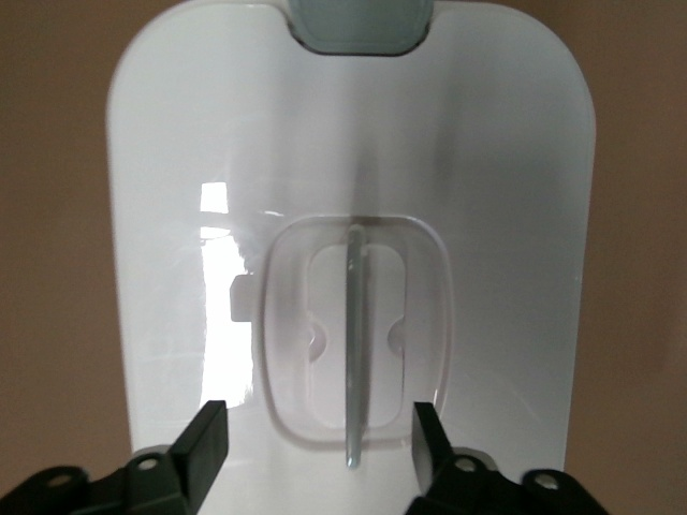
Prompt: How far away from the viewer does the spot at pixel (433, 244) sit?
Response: The spot at pixel (433, 244) sits about 8.0 in away.

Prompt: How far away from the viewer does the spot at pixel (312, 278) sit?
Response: The spot at pixel (312, 278) sits about 7.9 in away.

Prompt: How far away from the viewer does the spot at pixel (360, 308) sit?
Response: The spot at pixel (360, 308) sits about 7.9 in away.

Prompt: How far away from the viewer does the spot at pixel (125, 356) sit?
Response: The spot at pixel (125, 356) sits about 8.0 in away.

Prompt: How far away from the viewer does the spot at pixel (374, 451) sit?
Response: The spot at pixel (374, 451) sits about 8.5 in away.

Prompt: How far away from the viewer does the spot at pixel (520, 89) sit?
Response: The spot at pixel (520, 89) sits about 7.7 in away.

